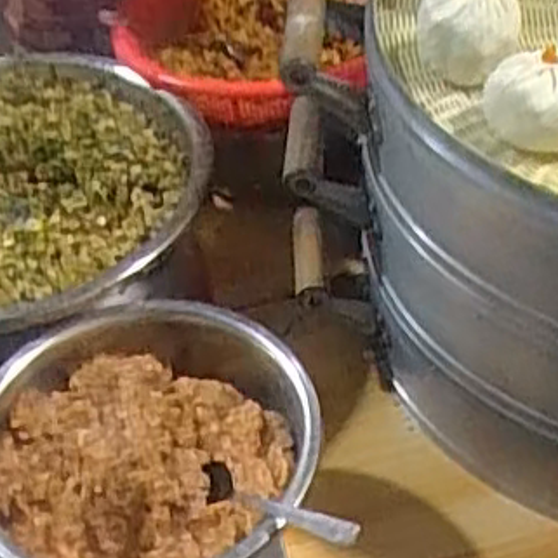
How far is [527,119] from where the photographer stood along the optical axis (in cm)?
62.1

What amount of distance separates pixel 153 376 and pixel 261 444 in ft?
0.32

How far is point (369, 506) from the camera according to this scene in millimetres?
802

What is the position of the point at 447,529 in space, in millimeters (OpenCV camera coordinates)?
(135, 201, 782)

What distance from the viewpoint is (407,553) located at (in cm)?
77.5

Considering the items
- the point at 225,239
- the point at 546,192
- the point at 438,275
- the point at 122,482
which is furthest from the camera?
the point at 225,239

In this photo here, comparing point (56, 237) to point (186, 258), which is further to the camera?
point (186, 258)

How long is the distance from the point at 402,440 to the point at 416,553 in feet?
0.36

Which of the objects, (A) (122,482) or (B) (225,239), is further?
(B) (225,239)

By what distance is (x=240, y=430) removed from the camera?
716 mm

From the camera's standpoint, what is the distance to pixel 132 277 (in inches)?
30.74

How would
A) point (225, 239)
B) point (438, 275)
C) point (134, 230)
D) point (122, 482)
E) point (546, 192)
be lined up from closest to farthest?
point (546, 192) < point (122, 482) < point (438, 275) < point (134, 230) < point (225, 239)

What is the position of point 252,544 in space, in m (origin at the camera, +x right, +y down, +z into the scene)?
(-0.016, 0.168, 0.613)

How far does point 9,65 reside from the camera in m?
0.99

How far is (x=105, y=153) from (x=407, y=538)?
432 millimetres

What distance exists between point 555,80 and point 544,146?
0.133 ft

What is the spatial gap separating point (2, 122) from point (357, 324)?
38.3 centimetres

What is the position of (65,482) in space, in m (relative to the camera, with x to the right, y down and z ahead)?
(-0.155, 0.148, 0.704)

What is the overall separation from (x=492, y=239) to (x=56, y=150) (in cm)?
44.1

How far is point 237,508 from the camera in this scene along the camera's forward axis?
2.166 ft

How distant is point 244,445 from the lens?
70.9 cm

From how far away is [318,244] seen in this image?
3.157 ft

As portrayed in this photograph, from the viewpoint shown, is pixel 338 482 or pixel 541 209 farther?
pixel 338 482
